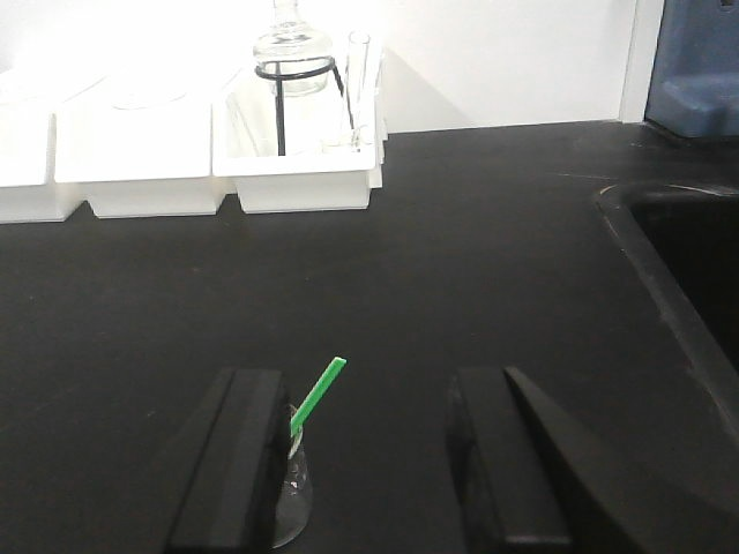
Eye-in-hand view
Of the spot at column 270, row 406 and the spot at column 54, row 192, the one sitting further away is the spot at column 54, row 192.
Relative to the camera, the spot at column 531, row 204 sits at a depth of 56 cm.
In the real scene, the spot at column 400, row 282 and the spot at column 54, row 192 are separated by 38 cm, point to point.
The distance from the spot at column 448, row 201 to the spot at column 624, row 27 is 31 cm.
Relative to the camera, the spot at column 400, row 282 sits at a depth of 47 cm.
